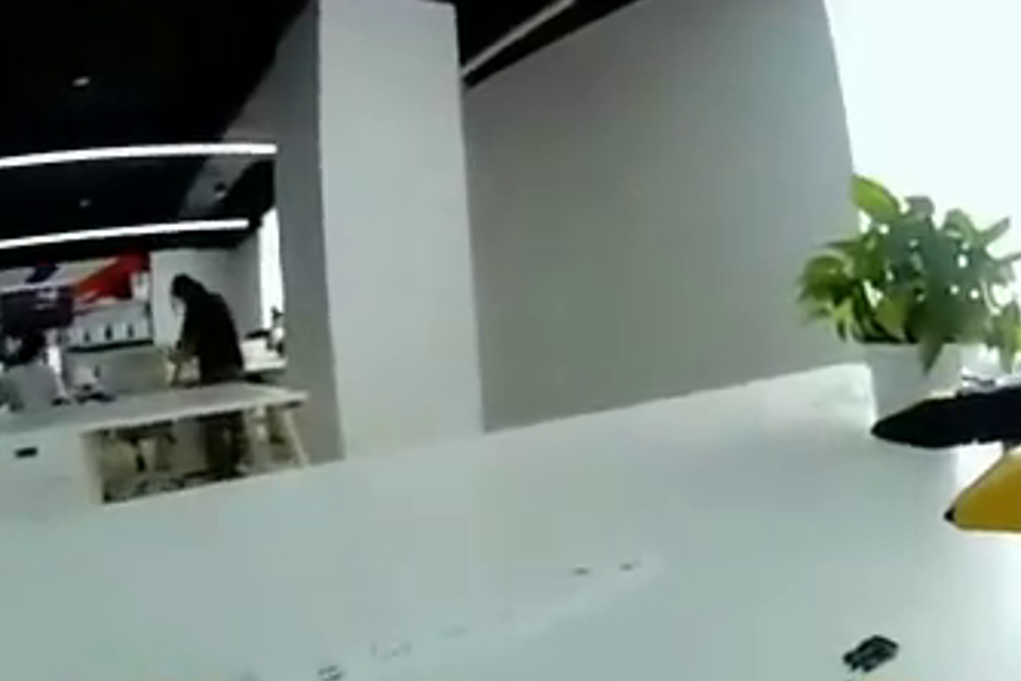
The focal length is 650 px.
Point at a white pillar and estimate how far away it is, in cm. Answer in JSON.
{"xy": [360, 90], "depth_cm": 260.7}
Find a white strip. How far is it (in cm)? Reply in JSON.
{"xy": [148, 228], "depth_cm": 491.8}
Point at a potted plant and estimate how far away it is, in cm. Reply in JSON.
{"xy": [918, 286], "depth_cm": 68.8}
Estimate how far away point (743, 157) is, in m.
2.34
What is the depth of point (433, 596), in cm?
41.7
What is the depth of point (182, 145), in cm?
427.5
